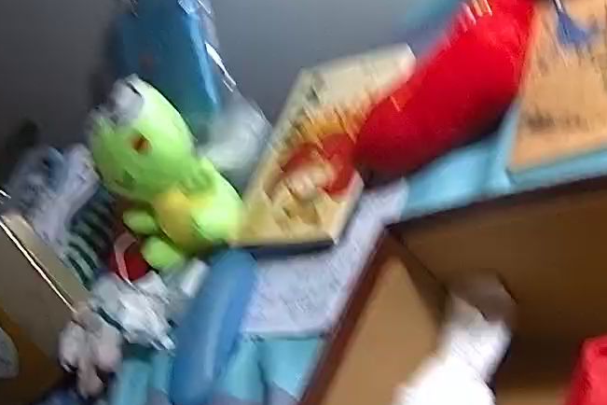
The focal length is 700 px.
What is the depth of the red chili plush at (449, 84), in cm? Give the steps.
Real size ≈ 7.0 cm
Edges: (422, 61), (494, 124)
Size in the image = sqrt((494 - 422)^2 + (124 - 61)^2) = 96 px
Distance from the camera = focal length * real size / size in the image = 700 * 7.0 / 96 = 51.0 cm
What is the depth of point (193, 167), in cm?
64.4
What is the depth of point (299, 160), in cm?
62.7
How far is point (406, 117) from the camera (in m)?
0.502
